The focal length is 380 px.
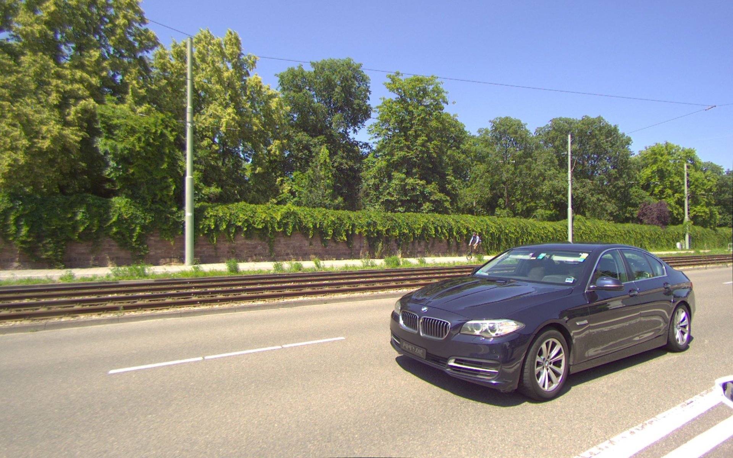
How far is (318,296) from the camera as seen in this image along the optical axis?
345 inches

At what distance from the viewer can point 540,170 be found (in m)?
39.4

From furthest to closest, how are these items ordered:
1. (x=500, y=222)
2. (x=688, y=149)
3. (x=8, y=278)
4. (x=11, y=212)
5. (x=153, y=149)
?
1. (x=688, y=149)
2. (x=500, y=222)
3. (x=153, y=149)
4. (x=11, y=212)
5. (x=8, y=278)

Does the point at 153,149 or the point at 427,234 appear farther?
the point at 427,234

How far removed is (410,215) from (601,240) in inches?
942

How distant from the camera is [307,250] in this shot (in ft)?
71.4

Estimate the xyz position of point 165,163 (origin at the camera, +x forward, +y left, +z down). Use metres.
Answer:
(18.00, 9.75, -3.15)

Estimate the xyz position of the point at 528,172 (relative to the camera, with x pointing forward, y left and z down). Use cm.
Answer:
(3972, -1684, -598)

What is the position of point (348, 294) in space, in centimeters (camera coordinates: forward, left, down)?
(921, 51, 149)

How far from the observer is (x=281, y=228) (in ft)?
68.5

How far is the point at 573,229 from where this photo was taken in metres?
35.1

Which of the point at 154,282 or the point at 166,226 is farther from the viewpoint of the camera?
the point at 166,226

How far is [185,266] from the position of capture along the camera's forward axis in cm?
1633

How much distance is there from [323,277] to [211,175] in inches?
568

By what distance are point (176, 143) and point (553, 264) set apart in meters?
20.5

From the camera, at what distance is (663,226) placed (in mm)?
45010

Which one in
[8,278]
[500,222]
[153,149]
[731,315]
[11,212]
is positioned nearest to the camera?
[731,315]

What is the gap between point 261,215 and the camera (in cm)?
1995

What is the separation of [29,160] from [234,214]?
321 inches

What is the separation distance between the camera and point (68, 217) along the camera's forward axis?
51.9 ft

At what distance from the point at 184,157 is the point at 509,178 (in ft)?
113

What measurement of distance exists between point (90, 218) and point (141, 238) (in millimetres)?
2072

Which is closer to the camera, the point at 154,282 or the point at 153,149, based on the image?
the point at 154,282
